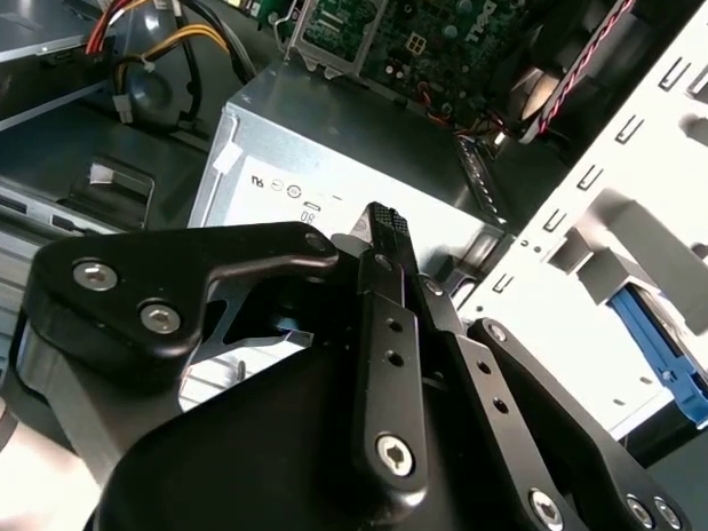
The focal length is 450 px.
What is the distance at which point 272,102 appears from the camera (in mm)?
211

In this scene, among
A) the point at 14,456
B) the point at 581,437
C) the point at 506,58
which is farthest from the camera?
the point at 14,456

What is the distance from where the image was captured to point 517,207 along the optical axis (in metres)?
0.229

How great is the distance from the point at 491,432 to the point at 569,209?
14.3cm

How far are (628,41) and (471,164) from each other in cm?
12.4

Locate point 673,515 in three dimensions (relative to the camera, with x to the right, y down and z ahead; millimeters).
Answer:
(57, 44, 80)

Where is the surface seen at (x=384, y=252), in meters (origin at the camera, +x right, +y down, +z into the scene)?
(0.009, -0.004, 0.132)

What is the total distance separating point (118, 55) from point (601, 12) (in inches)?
11.79

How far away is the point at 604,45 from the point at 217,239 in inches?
6.29

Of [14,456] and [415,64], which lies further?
[14,456]

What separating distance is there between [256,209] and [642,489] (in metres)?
0.178

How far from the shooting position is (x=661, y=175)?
0.354m

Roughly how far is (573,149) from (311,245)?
5.27 inches

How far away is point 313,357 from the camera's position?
0.087m

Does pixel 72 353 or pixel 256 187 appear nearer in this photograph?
pixel 72 353

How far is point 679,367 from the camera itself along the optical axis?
0.979 ft

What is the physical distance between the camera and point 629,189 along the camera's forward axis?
1.185ft

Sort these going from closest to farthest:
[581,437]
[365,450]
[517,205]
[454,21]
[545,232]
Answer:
[365,450] → [581,437] → [545,232] → [517,205] → [454,21]

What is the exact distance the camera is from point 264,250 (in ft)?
0.334

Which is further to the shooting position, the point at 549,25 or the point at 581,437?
the point at 549,25

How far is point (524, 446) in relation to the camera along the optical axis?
7.6 cm

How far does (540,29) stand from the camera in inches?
9.19

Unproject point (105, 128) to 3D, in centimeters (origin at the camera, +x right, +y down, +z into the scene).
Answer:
(-17.4, -9.6, 31.5)
